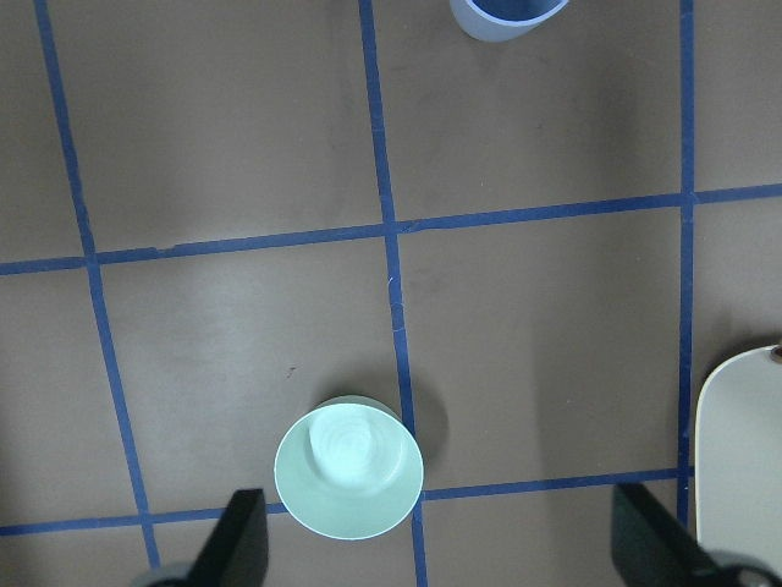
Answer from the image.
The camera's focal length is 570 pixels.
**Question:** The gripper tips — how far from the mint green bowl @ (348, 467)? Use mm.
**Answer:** 354mm.

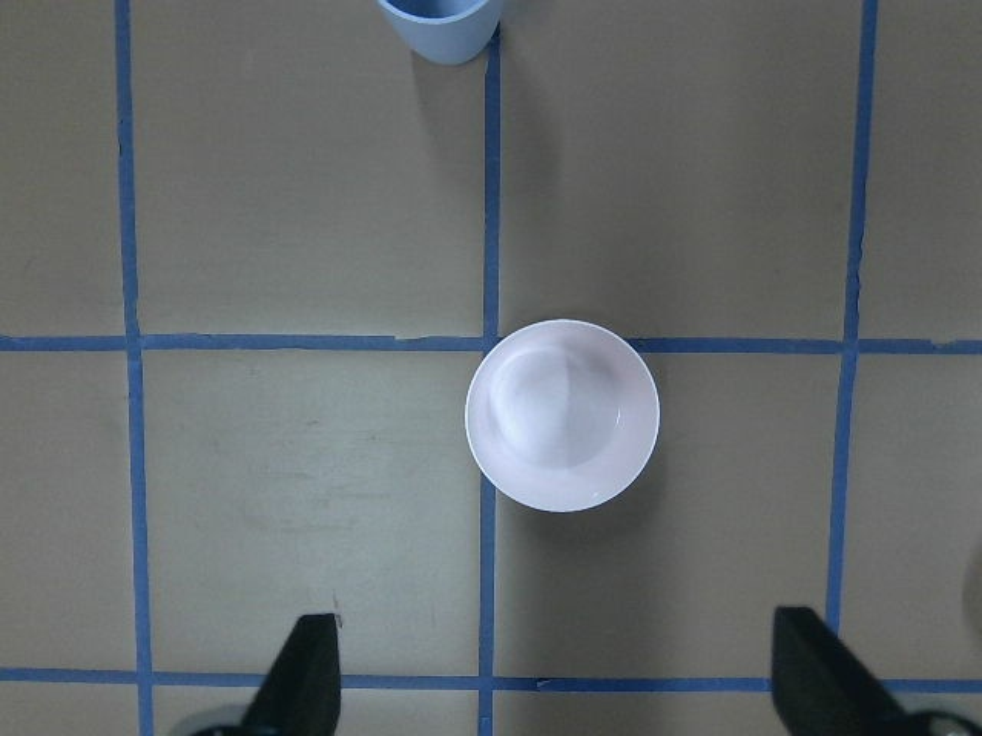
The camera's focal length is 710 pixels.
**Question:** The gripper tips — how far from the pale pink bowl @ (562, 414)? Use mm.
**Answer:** 318mm.

